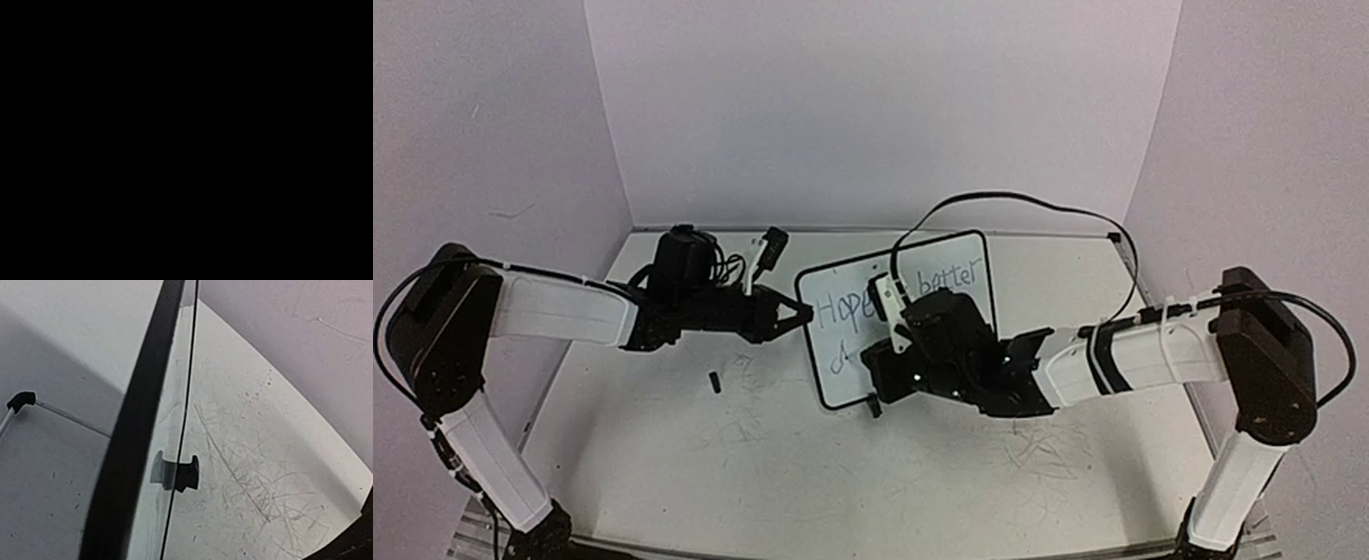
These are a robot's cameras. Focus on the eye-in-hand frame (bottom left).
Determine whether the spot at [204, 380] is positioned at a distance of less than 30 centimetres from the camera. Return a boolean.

false

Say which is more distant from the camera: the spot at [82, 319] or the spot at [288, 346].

spot at [288, 346]

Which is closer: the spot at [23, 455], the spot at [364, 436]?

spot at [23, 455]

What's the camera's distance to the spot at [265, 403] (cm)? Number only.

58.4

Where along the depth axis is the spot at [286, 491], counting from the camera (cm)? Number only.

46.9

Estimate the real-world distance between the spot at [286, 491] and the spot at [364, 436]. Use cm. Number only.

31.0

